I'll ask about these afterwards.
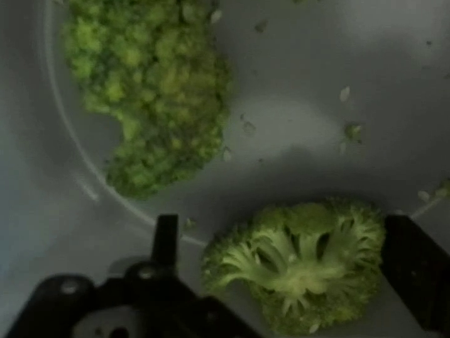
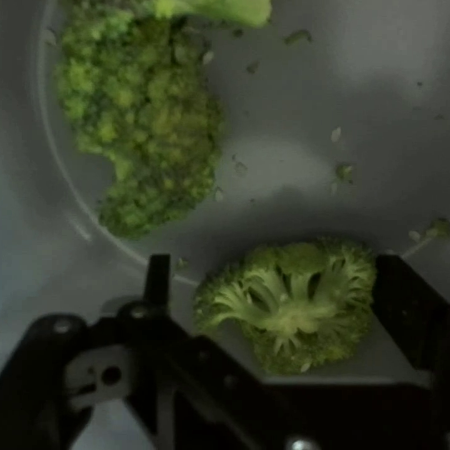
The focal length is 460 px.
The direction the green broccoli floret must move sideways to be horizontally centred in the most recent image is left.
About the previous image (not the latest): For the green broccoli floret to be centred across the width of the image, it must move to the left.
